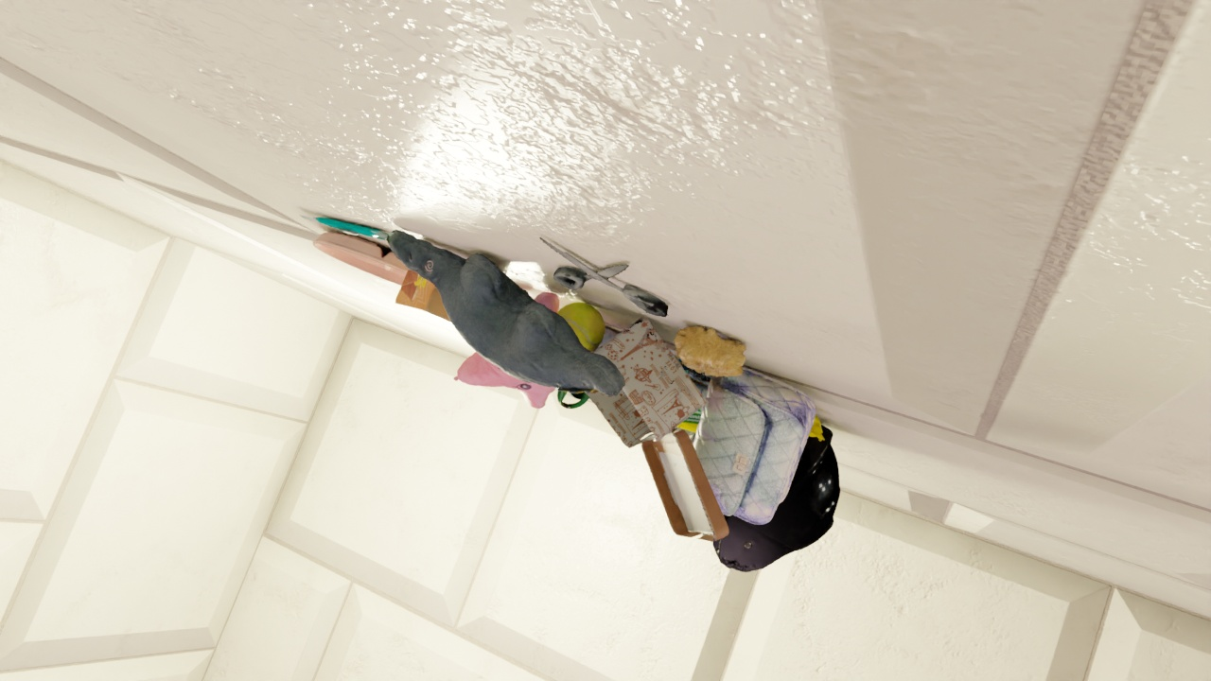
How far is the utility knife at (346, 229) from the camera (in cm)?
113.8
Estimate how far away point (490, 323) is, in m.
0.954
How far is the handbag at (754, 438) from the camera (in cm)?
110.2
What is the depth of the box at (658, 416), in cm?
105.9
